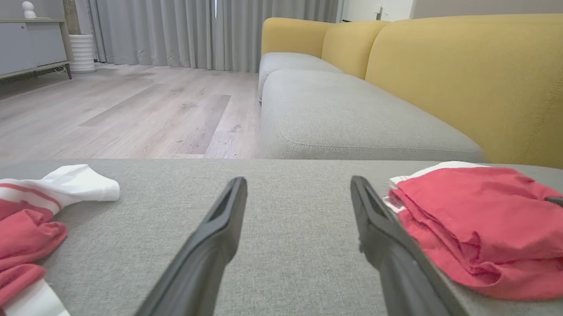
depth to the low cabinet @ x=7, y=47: 1749 mm
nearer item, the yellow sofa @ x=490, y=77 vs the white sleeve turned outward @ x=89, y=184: The white sleeve turned outward
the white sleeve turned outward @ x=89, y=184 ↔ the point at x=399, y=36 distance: 1350 mm
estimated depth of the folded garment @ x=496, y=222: 200 mm
